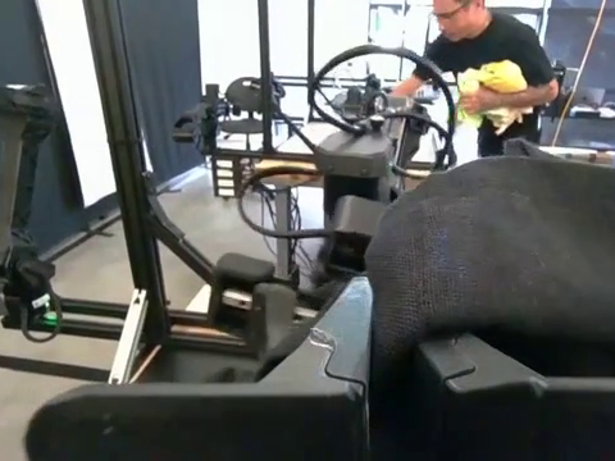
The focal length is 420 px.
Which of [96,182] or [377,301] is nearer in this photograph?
[377,301]

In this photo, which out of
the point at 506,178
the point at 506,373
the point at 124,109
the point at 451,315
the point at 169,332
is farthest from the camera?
the point at 169,332

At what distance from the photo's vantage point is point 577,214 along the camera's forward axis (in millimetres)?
97

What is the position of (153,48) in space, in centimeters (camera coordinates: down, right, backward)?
(-139.9, -117.3, -326.8)

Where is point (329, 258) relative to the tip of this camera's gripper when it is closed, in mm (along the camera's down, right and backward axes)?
(3, -2, -205)

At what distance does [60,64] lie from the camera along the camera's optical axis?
2627 millimetres

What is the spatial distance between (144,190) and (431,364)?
1.947 ft

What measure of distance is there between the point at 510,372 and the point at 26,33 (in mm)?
2972

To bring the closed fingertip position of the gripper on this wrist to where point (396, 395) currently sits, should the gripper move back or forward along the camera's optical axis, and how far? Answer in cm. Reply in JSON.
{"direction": "back", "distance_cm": 2.6}

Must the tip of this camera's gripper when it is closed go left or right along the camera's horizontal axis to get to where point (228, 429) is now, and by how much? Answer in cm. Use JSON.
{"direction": "left", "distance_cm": 2.6}

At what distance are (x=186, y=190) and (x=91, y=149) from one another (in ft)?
3.29

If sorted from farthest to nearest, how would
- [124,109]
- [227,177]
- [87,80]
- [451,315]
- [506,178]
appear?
1. [87,80]
2. [227,177]
3. [124,109]
4. [506,178]
5. [451,315]

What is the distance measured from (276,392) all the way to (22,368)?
7.559 ft

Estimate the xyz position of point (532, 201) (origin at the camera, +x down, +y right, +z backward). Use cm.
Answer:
(-0.7, 5.5, -9.8)

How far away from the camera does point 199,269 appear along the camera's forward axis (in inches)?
24.83

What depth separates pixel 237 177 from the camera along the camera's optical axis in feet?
5.94

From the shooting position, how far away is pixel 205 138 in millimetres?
1669

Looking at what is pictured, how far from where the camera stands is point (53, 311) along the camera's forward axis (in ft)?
2.53

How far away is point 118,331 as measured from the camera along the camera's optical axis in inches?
28.58

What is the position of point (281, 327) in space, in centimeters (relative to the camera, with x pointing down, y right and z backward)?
(6.5, -1.7, -28.6)

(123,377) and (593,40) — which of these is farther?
(593,40)

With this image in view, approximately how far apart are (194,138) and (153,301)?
3.392 ft

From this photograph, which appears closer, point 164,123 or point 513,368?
point 513,368

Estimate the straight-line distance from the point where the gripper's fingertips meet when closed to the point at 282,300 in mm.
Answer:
187

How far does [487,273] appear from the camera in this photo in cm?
8.5

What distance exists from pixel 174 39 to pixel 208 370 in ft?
11.38

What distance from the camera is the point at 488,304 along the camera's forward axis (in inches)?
3.22
